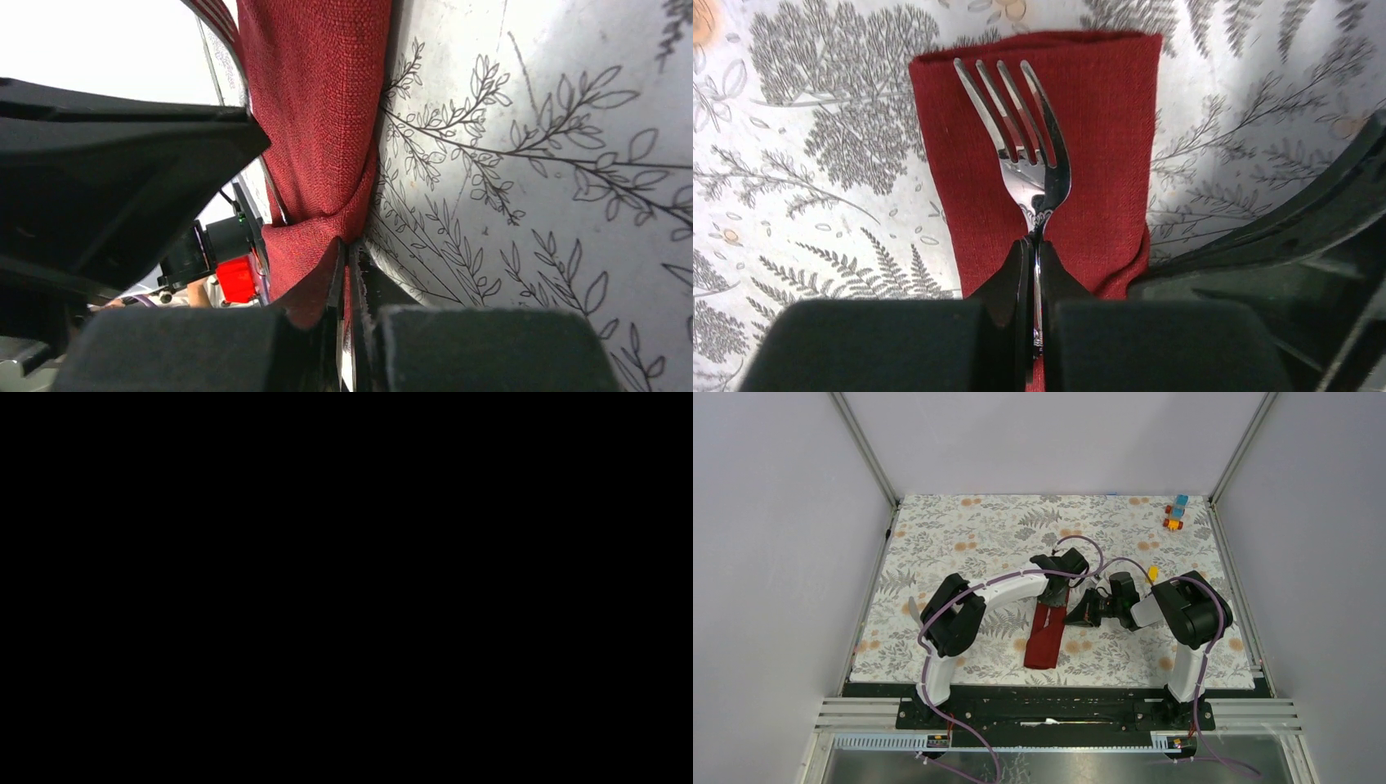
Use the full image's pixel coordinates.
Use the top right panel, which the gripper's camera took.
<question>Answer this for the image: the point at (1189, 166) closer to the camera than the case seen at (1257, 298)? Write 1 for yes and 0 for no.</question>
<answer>0</answer>
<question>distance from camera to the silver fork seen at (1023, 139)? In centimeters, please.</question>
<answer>13.3 cm</answer>
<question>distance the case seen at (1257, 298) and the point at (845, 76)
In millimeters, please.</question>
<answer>196 mm</answer>
